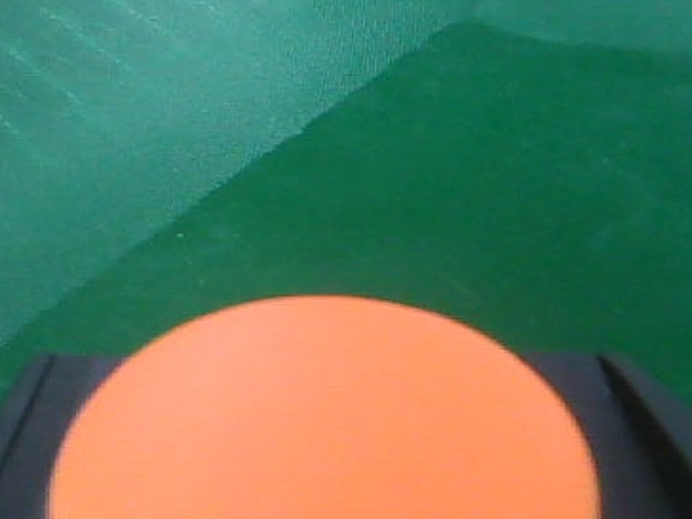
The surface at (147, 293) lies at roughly 22 centimeters from the camera.
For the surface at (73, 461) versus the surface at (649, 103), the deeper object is the surface at (649, 103).
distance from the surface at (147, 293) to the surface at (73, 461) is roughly 14 centimeters
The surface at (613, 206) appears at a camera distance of 24 centimeters.
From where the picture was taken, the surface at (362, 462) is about 8 centimeters away.
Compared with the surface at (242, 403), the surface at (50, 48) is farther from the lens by 23 centimeters.
